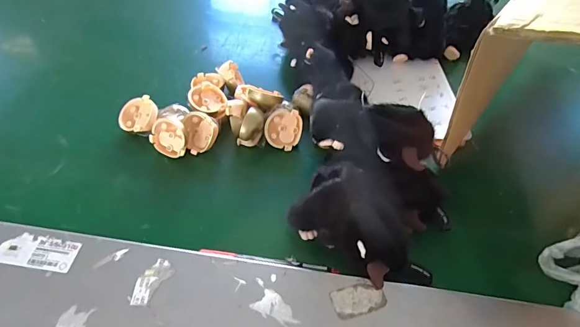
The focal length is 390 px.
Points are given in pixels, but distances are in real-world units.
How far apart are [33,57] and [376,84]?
0.527 metres

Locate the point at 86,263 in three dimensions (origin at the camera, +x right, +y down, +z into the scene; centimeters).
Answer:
(-19.6, 9.6, 37.6)

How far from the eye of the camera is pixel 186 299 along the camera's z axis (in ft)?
1.164

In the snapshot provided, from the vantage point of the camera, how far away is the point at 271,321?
345 mm

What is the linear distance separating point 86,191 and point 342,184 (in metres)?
0.299

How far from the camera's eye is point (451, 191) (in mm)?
471

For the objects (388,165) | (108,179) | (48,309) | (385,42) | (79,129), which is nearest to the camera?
(48,309)

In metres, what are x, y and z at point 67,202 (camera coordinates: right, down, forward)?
(-0.254, 0.044, 0.446)

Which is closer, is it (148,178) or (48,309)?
(48,309)

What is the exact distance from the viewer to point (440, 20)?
0.594 m

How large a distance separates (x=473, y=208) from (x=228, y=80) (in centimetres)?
35.5

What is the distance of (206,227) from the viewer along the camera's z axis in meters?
0.446

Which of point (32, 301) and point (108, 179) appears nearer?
point (32, 301)

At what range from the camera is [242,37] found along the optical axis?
0.660 metres

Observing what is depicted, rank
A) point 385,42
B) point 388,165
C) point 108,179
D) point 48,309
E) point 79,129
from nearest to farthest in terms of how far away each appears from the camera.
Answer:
point 48,309 → point 388,165 → point 108,179 → point 79,129 → point 385,42

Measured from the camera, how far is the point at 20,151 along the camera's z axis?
48.5 cm

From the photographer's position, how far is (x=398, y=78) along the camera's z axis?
59.0cm

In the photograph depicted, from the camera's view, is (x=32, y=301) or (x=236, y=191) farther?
(x=236, y=191)

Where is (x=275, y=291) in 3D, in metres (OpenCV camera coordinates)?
(-0.014, 0.119, 0.362)

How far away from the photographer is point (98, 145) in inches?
19.57

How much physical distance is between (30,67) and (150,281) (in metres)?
0.434

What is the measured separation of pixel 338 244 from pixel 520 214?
228 mm

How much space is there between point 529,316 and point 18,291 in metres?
0.463
